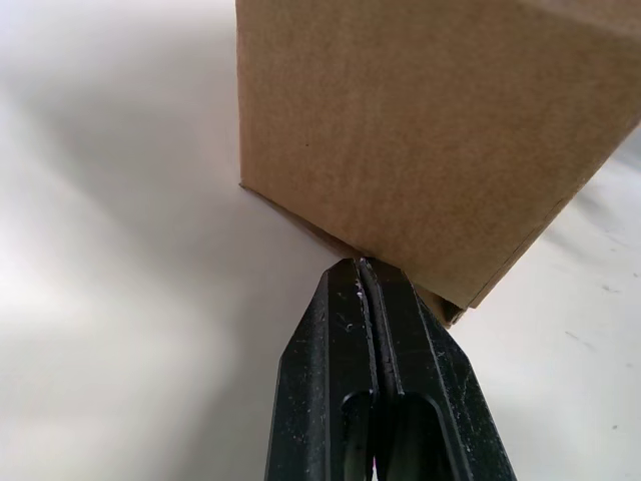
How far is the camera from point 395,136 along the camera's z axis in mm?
69

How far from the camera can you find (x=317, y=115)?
7.4 centimetres

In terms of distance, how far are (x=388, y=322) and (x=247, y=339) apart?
0.119 feet

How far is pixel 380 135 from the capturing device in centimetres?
7.0

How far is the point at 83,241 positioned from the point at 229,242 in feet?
0.111

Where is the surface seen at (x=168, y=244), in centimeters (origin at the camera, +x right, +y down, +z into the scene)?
(-3.8, 0.2, 9.7)

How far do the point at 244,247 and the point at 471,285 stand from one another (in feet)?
0.181

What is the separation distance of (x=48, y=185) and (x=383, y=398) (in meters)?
0.095

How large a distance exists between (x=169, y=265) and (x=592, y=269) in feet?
0.436

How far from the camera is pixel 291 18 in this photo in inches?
2.56

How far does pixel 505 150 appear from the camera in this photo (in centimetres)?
6.1

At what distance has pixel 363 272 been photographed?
0.080 metres

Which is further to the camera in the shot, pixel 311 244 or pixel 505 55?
pixel 311 244

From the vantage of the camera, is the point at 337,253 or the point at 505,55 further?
the point at 337,253

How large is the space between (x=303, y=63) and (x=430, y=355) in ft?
0.175

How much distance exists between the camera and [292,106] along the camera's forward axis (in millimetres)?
76

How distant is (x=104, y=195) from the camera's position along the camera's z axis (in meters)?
0.100

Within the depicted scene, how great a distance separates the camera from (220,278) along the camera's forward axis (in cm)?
9.5

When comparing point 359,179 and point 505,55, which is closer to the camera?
point 505,55

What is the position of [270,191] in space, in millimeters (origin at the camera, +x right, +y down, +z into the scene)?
(-13, -11, 98)

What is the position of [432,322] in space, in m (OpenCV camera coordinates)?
(0.019, 0.014, 0.067)
